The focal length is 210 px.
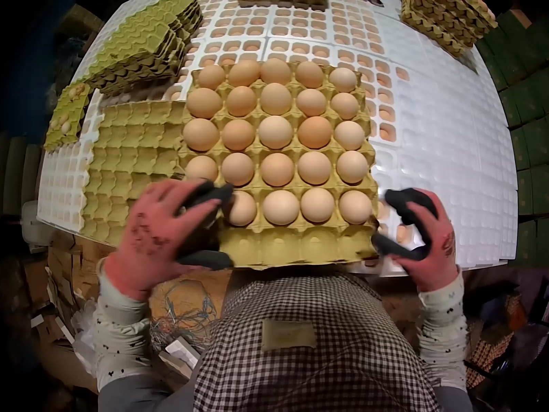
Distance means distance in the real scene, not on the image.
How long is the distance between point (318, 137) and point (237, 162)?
0.351 feet

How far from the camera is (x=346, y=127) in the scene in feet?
0.804

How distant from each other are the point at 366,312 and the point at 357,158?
0.207 m

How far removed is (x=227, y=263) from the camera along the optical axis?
0.249 meters

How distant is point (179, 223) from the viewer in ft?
0.597

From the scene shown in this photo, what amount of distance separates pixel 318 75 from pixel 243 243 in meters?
0.269

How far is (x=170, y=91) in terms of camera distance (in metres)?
0.456

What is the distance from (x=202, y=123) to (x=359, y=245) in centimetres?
27.1

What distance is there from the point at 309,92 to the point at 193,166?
0.594 feet

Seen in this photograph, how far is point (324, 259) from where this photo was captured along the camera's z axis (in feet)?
0.836

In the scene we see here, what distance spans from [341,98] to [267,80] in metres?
0.107

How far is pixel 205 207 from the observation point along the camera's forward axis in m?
0.197

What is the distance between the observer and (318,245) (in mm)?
285

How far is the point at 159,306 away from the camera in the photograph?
1.290 metres

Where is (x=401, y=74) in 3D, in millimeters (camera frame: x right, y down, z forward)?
(369, -403, 458)

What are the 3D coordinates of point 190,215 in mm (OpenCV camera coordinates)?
(-79, 9, 189)

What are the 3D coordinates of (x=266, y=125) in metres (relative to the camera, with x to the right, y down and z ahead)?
(-0.011, -0.100, 0.250)

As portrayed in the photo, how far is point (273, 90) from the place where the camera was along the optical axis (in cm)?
25.2
